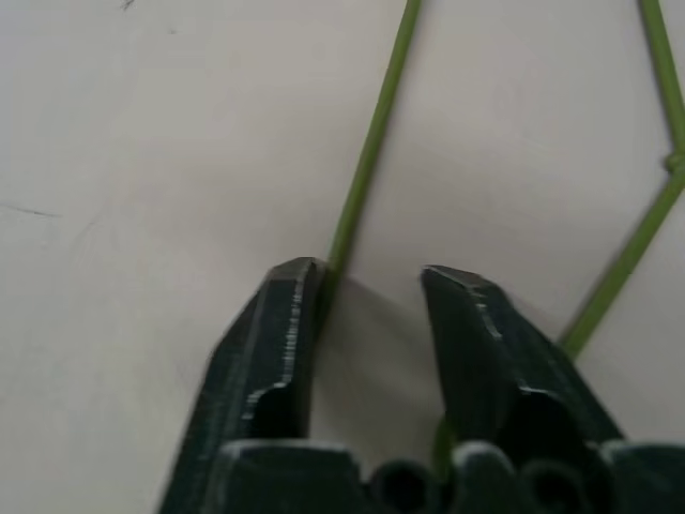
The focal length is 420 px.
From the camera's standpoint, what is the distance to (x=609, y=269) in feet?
0.343

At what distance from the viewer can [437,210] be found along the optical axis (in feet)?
0.364

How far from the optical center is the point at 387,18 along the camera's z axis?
130mm

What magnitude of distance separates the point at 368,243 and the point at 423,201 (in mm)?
19

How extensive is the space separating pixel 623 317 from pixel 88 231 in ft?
0.461

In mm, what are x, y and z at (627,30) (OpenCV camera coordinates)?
(88, -69, 127)

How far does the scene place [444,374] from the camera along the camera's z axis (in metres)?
0.086

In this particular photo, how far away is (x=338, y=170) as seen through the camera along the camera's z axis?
0.115 metres

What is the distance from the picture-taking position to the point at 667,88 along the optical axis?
0.385 ft

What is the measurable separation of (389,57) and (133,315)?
0.337 ft

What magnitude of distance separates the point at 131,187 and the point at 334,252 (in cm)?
6.2

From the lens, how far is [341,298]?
10.6 centimetres

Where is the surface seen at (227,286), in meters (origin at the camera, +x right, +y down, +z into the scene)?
(-0.028, 0.008, 0.107)

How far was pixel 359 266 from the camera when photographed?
0.354 feet
